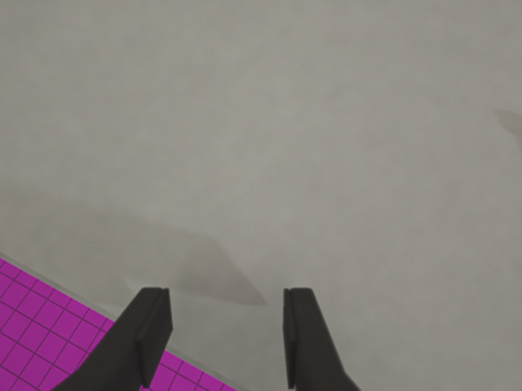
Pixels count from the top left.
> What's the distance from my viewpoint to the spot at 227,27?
0.139 m
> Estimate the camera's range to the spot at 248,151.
0.114 m
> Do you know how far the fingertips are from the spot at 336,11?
0.143 m
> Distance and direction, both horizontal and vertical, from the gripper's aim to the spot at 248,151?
right 0.005 m; up 0.039 m
